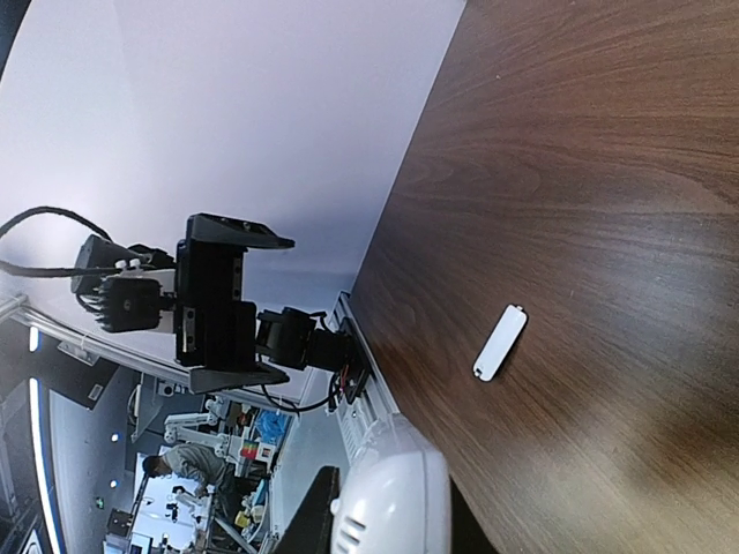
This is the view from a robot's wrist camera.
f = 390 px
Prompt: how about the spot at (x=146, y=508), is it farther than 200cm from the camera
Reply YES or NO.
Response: YES.

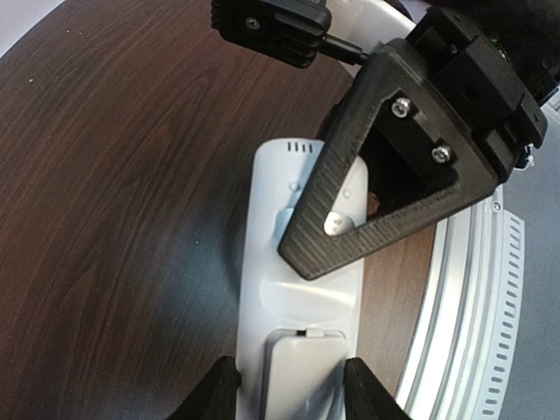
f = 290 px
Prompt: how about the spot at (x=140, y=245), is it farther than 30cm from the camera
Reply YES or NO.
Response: NO.

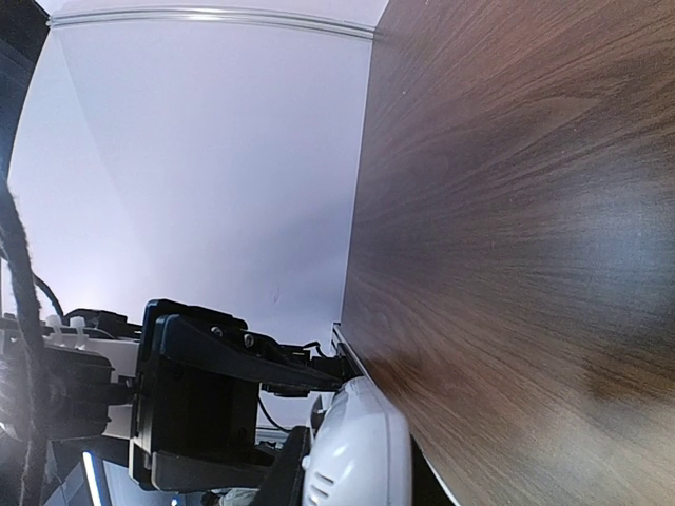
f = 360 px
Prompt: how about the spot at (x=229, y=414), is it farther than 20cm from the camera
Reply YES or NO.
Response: NO.

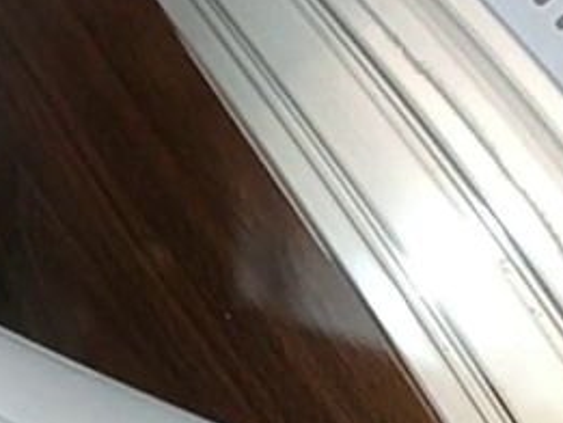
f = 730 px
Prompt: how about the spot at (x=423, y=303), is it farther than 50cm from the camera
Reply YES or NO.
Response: NO.

